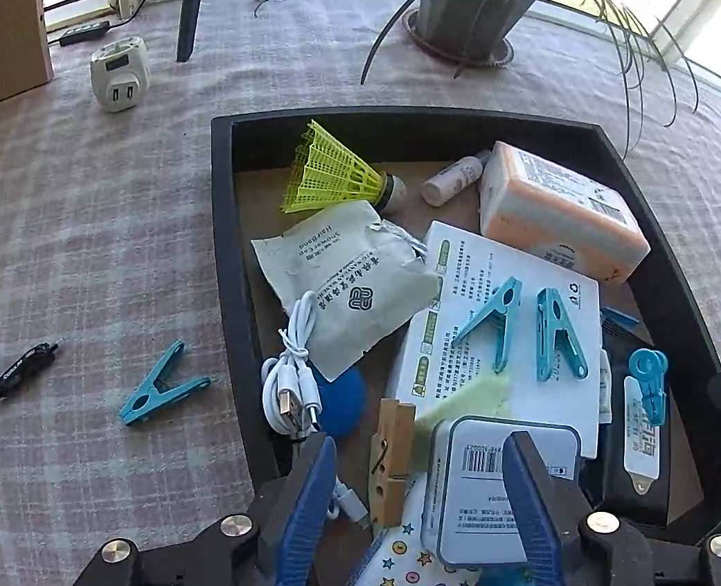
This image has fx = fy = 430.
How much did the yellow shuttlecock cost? The photo can't show what the shuttlecock cost.
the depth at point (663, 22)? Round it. Estimated at 0.51 m.
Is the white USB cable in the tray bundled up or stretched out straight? Bundled up
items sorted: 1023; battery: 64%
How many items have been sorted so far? 1023 items
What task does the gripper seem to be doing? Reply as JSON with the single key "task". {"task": "picking up or sorting small items in a black tray"}
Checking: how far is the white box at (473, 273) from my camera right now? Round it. Estimated at 0.23 m.
